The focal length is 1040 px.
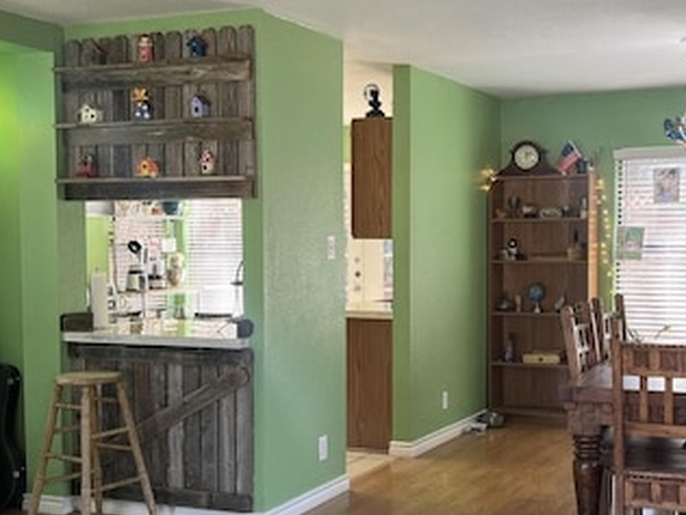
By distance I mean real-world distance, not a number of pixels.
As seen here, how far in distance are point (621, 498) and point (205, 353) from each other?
2044 mm

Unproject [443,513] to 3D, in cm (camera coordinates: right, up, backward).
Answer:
(49, -126, -502)

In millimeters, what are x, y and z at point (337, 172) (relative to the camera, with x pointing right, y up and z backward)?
(-25, 444, -5498)

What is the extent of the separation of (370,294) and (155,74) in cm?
333

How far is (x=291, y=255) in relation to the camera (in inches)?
199

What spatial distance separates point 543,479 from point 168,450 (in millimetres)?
2089

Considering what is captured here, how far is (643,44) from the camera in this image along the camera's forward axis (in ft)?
18.2

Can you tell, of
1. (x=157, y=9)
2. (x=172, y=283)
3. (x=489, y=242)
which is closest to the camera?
(x=157, y=9)

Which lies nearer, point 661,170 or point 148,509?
point 148,509

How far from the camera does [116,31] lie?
16.9ft

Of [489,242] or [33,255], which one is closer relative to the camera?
[33,255]

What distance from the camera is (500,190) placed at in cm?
761

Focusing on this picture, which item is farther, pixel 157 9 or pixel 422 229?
pixel 422 229

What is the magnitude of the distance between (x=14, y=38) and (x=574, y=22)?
2647 mm

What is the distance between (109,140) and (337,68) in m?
1.24

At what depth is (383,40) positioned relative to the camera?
217 inches

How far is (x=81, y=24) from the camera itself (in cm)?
522

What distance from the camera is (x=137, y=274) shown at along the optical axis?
602 centimetres

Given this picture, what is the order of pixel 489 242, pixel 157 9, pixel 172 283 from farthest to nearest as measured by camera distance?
pixel 489 242 > pixel 172 283 > pixel 157 9

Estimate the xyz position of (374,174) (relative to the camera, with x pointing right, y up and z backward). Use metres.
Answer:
(0.20, 0.50, -6.37)

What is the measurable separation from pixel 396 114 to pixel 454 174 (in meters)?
0.84

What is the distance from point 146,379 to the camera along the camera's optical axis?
5.08 m

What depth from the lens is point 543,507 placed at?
5089mm
